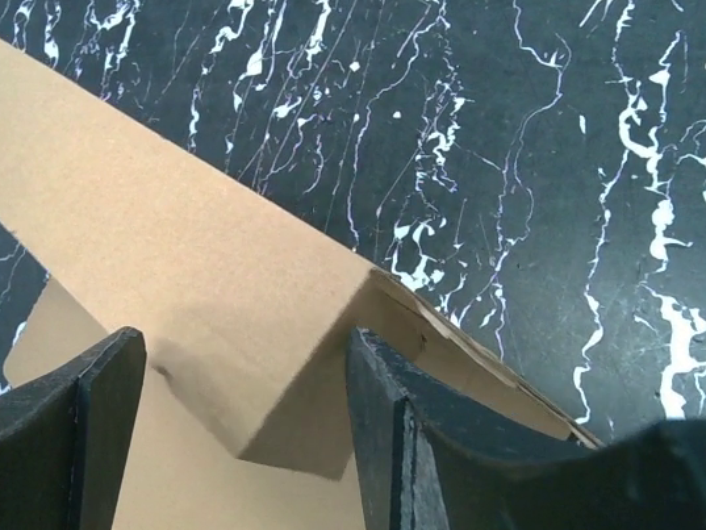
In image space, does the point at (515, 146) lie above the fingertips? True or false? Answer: true
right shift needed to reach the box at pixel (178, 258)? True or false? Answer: false
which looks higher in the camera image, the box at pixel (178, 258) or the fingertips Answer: the box at pixel (178, 258)
